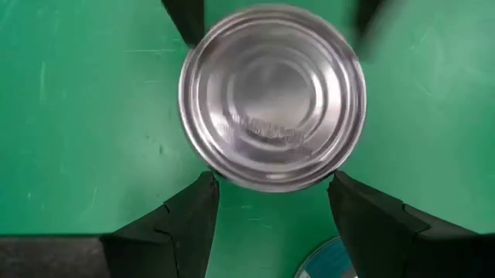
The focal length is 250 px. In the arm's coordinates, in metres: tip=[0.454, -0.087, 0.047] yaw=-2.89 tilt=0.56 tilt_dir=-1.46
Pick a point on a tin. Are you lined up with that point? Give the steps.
Tin: pixel (272, 88)
Spot straight below the gripper: (271, 185)
Gap right in the image ≈ 0.002 m
Gap up in the image ≈ 0.046 m
Image right, in the arm's axes = (cos(yaw), sin(yaw)) = (cos(-2.89), sin(-2.89)) = (-0.969, -0.249)
Image up, in the arm's axes = (-sin(yaw), cos(yaw)) = (0.249, -0.969)
Move = gap right × image right + gap up × image up = 0.002 × (-0.969, -0.249) + 0.046 × (0.249, -0.969) = (0.010, -0.045) m
Goal = tip + move = (0.454, -0.087) + (0.010, -0.045) = (0.464, -0.132) m
Distance to move = √(0.010² + (-0.045)²) = 0.046 m
Lined up (within 0.02 m)? 0.046 ≥ 0.02, so no
